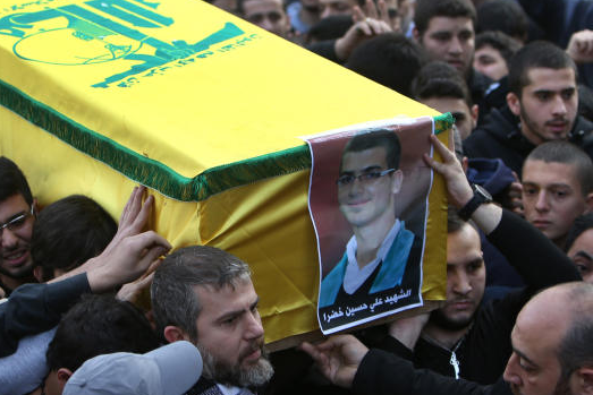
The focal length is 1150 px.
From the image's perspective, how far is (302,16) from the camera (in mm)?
7545

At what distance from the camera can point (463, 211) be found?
3581 mm

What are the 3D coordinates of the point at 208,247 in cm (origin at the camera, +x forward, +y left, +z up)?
(303, 23, -13)

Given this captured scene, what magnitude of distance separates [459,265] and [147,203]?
3.46 feet

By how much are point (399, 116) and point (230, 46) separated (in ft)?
2.56

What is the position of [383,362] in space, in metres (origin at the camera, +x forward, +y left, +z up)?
(3.31, -0.25, -0.47)

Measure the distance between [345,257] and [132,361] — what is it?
3.09 ft

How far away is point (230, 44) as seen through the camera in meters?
3.95

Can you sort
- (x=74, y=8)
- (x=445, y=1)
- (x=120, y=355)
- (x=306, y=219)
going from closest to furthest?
(x=120, y=355), (x=306, y=219), (x=74, y=8), (x=445, y=1)

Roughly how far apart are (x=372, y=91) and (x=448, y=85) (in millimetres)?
1319

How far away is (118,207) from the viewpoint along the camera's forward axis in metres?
3.43

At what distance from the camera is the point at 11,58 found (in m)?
3.72

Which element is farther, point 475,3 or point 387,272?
point 475,3

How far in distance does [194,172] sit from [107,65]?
0.82 metres

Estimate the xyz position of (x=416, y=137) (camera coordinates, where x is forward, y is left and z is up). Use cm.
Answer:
(339, -35, 18)

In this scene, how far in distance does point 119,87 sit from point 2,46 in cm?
51

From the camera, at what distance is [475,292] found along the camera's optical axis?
372 centimetres

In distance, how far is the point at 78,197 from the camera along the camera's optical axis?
11.5 feet

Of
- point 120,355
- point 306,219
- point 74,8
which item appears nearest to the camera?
point 120,355

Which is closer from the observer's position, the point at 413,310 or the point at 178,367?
the point at 178,367

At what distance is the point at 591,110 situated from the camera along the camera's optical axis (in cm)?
538

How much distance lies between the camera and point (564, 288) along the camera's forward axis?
2946 millimetres

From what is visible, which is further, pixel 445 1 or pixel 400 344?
pixel 445 1
